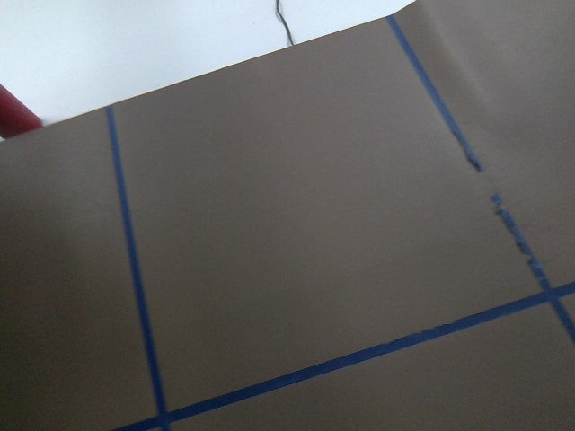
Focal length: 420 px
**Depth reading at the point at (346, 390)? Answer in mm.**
roughly 408 millimeters

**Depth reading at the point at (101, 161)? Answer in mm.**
roughly 548 millimeters

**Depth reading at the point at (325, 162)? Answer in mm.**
roughly 496 millimeters

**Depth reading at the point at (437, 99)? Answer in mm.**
roughly 494 millimeters

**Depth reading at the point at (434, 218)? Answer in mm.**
roughly 447 millimeters

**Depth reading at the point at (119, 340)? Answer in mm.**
roughly 469 millimeters

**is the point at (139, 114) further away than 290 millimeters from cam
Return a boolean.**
true

